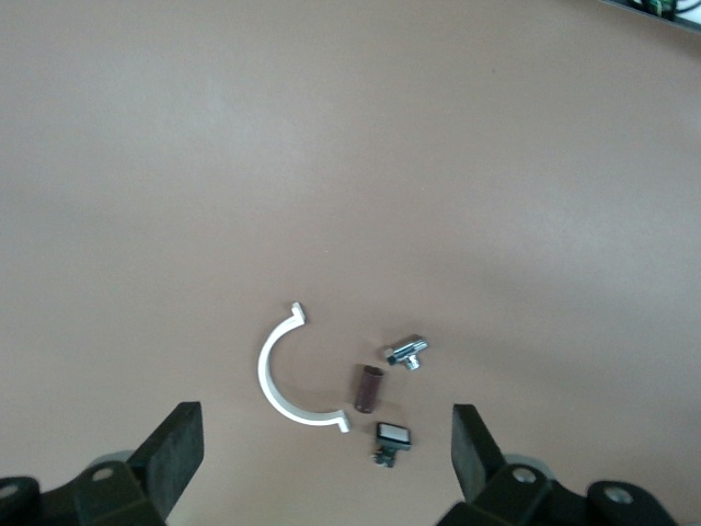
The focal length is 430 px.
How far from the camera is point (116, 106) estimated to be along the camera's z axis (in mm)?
563

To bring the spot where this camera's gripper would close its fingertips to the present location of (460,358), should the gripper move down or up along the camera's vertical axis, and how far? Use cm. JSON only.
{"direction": "down", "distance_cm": 6.9}

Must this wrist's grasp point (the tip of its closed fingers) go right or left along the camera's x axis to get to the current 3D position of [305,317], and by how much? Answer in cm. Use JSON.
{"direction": "left", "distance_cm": 5.9}

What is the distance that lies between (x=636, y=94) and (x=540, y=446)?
509mm

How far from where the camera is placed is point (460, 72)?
548 mm

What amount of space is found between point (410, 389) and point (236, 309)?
10.95 inches

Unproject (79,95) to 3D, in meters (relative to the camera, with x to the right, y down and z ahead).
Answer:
(-0.367, -0.229, 0.562)

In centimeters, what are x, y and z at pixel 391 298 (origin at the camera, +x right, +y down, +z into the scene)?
(5.3, 4.4, 60.0)

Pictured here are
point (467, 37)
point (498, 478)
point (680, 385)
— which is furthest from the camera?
point (680, 385)

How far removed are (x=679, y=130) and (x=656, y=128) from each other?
0.030 m

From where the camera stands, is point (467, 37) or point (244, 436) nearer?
point (467, 37)

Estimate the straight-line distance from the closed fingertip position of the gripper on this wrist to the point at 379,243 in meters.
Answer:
0.436

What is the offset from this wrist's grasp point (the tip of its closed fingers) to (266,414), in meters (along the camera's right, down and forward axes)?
(-0.120, 0.158, 0.470)

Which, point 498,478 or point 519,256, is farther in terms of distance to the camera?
point 519,256

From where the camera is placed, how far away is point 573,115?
554 millimetres

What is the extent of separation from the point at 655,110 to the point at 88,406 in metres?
0.903

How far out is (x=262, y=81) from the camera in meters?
0.555

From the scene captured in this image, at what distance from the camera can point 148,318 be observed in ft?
2.009

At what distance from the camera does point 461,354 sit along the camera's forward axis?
0.612 metres

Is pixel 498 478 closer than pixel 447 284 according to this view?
Yes

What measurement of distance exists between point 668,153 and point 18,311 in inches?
36.86

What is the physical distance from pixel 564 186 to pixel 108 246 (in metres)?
0.636

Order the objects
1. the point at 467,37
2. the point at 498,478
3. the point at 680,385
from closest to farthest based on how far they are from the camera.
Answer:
the point at 498,478 < the point at 467,37 < the point at 680,385

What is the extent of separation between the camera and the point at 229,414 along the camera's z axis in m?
0.635

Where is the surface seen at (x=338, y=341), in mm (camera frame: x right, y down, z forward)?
(-22, 106, 612)

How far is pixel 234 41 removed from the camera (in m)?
0.547

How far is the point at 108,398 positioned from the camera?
0.635m
